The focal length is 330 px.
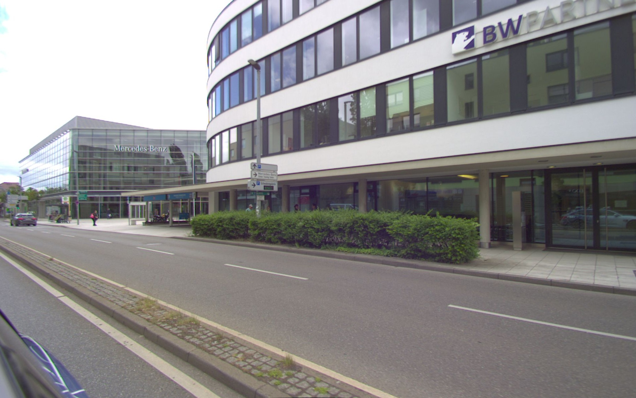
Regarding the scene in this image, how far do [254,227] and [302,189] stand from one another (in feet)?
17.5

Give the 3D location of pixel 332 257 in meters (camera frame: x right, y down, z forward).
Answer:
(0.65, 2.00, 11.37)

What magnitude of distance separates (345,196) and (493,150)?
38733 millimetres

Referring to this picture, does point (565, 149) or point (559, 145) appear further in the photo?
point (559, 145)

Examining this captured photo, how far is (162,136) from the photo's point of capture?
205 ft

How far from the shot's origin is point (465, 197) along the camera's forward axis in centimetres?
3661

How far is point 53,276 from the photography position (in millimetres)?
7407

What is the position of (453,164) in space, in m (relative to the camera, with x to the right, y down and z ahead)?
(4.68, -1.09, 11.04)

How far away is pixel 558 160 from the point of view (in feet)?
30.1

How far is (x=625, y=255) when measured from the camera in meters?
10.6

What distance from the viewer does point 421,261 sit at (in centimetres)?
953

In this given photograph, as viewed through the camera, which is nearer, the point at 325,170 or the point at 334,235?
the point at 334,235

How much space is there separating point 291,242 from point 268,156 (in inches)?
341

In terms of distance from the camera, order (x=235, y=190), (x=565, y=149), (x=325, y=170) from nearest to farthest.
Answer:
1. (x=565, y=149)
2. (x=325, y=170)
3. (x=235, y=190)

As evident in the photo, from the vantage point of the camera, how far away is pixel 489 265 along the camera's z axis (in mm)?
9585

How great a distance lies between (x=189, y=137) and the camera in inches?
2478

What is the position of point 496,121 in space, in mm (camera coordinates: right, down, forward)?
(6548, -2668, 11833)

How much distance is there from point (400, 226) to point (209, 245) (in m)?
9.62

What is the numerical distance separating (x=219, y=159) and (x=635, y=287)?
881 inches

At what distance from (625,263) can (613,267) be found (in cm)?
88

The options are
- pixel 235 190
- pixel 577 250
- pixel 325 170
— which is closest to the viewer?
pixel 577 250

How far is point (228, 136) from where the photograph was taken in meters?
24.4

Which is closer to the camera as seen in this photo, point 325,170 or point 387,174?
point 387,174
